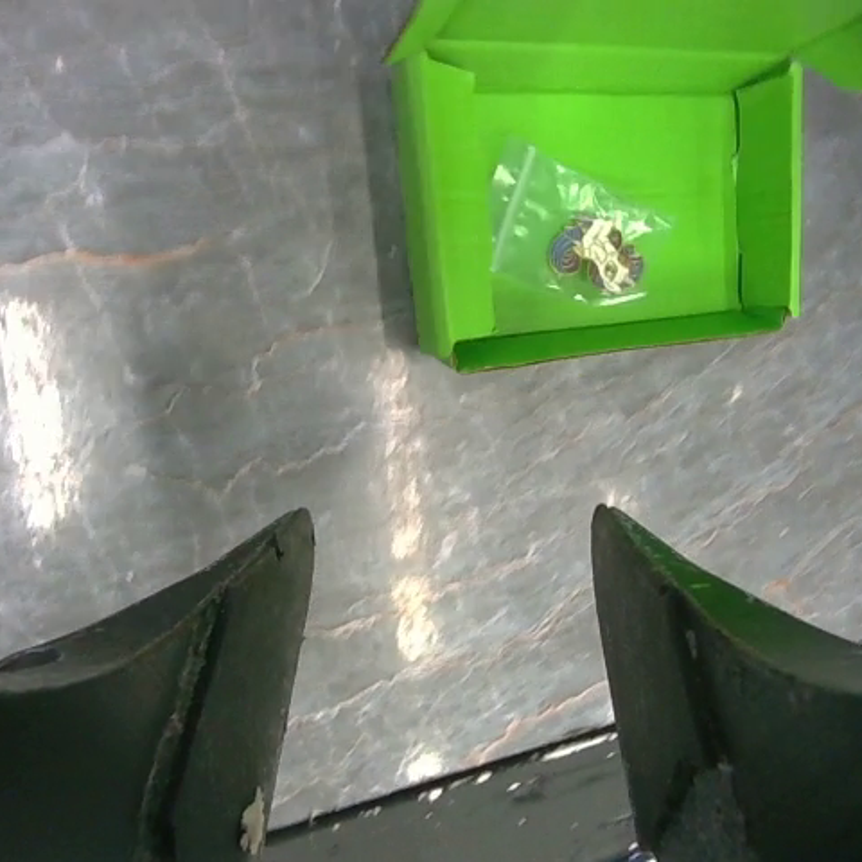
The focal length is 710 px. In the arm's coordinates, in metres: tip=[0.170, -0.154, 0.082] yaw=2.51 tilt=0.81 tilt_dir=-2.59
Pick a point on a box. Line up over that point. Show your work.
Box: pixel (661, 97)
Where the gripper would land: (361, 466)
Offset right in the image: about 0.104 m
Offset up in the image: about 0.119 m
Image right, in the arm's axes = (cos(yaw), sin(yaw)) = (cos(2.51), sin(2.51)) = (-0.807, 0.590)
Image up, in the arm's axes = (-sin(yaw), cos(yaw)) = (-0.590, -0.807)
Move = offset right * image right + offset up * image up = 0.104 * (-0.807, 0.590) + 0.119 * (-0.590, -0.807) = (-0.154, -0.035) m
New position = tip + move = (0.170, -0.154) + (-0.154, -0.035) = (0.016, -0.189) m
Length of the move = sqrt((-0.154)^2 + (-0.035)^2) = 0.158 m
Lined up already (within 0.02 m)? 0.158 >= 0.02, so no
